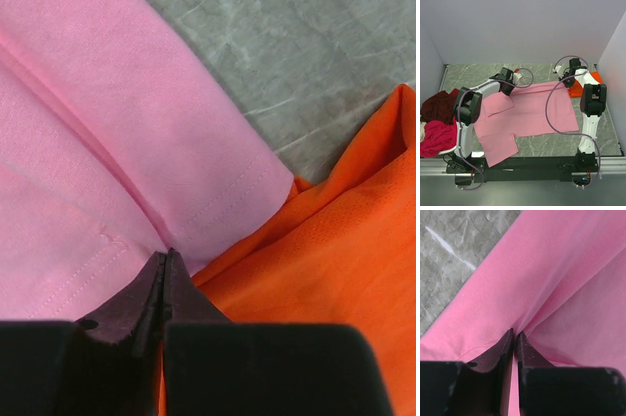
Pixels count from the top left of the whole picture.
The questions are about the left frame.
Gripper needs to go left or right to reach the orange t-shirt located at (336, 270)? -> Right.
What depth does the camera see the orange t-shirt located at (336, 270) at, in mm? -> 152 millimetres.
